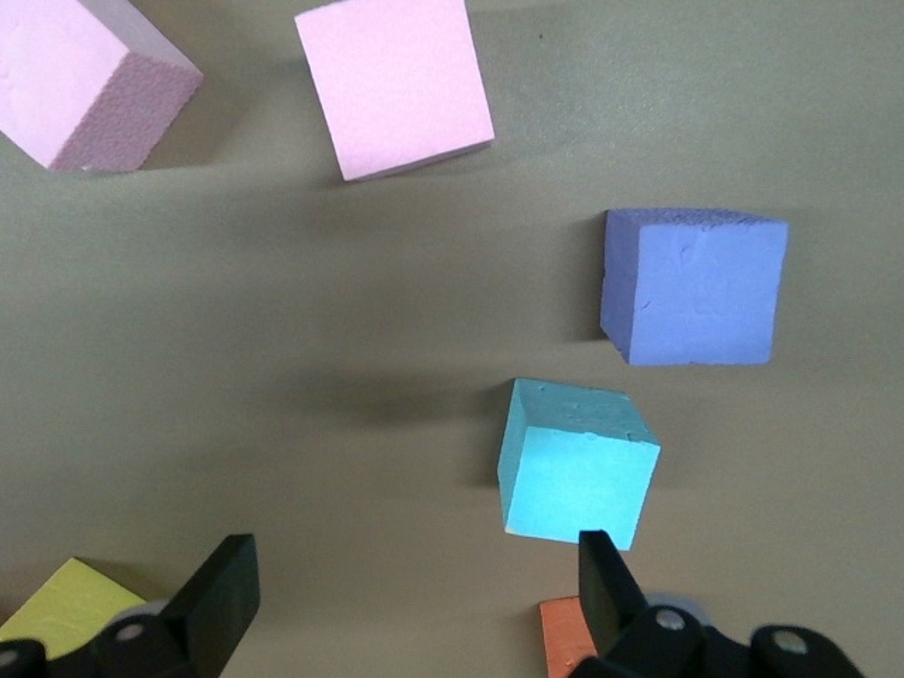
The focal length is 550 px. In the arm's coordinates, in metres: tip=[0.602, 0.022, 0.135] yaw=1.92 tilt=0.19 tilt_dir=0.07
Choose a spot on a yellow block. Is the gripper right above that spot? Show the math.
Yellow block: at (74, 606)
Where the gripper would land: (445, 374)
Offset right in the image ≈ -0.221 m
Offset up in the image ≈ -0.139 m
Image right, in the arm's axes = (cos(yaw), sin(yaw)) = (cos(1.92), sin(1.92)) = (-0.342, 0.940)
Image up, in the arm's axes = (-sin(yaw), cos(yaw)) = (-0.940, -0.342)
Move = offset right * image right + offset up * image up = -0.221 * (-0.342, 0.940) + (-0.139) * (-0.940, -0.342) = (0.206, -0.160) m
Goal = tip + move = (0.602, 0.022) + (0.206, -0.160) = (0.808, -0.138) m
Length of the move = sqrt(0.206^2 + (-0.160)^2) = 0.261 m
Lined up (within 0.02 m)? 0.261 >= 0.02, so no
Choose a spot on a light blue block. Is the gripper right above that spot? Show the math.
Light blue block: at (579, 455)
Where the gripper would land: (445, 374)
Offset right in the image ≈ 0.064 m
Offset up in the image ≈ -0.018 m
Image right, in the arm's axes = (cos(yaw), sin(yaw)) = (cos(1.92), sin(1.92)) = (-0.342, 0.940)
Image up, in the arm's axes = (-sin(yaw), cos(yaw)) = (-0.940, -0.342)
Move = offset right * image right + offset up * image up = 0.064 * (-0.342, 0.940) + (-0.018) * (-0.940, -0.342) = (-0.005, 0.066) m
Goal = tip + move = (0.602, 0.022) + (-0.005, 0.066) = (0.597, 0.088) m
Length of the move = sqrt((-0.005)^2 + 0.066^2) = 0.066 m
Lined up (within 0.02 m)? 0.066 >= 0.02, so no
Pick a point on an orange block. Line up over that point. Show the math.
Orange block: at (567, 634)
Where the gripper would land: (445, 374)
Offset right in the image ≈ 0.070 m
Offset up in the image ≈ -0.154 m
Image right, in the arm's axes = (cos(yaw), sin(yaw)) = (cos(1.92), sin(1.92)) = (-0.342, 0.940)
Image up, in the arm's axes = (-sin(yaw), cos(yaw)) = (-0.940, -0.342)
Move = offset right * image right + offset up * image up = 0.070 * (-0.342, 0.940) + (-0.154) * (-0.940, -0.342) = (0.121, 0.118) m
Goal = tip + move = (0.602, 0.022) + (0.121, 0.118) = (0.723, 0.140) m
Length of the move = sqrt(0.121^2 + 0.118^2) = 0.169 m
Lined up to begin with (within 0.02 m)? 0.169 >= 0.02, so no
